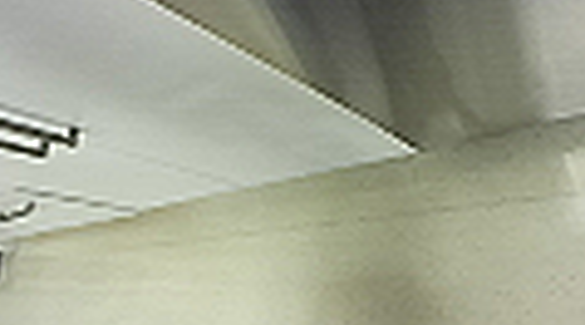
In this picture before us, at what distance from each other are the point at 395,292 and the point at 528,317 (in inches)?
10.03

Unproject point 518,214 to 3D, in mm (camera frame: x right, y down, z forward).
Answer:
(414, 95, 779)

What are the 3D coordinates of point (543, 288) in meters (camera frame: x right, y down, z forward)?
(0.433, 0.218, 0.730)

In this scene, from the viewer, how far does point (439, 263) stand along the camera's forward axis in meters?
0.852

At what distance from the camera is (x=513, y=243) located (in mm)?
774

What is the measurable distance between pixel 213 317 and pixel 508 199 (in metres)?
0.837

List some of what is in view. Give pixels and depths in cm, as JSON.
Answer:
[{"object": "pale floor", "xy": [415, 268], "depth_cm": 88.2}]

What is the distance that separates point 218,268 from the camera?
4.176 feet

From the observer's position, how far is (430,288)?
854 millimetres

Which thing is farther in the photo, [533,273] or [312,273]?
[312,273]

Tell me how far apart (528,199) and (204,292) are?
0.904 meters

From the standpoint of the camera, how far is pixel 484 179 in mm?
832

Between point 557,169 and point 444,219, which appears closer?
point 557,169

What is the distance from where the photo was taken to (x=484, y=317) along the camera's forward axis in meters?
0.779

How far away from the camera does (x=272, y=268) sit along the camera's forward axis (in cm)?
113.5

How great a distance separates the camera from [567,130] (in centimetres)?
75.3

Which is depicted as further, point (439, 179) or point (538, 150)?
point (439, 179)

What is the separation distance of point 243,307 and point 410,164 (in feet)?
1.906
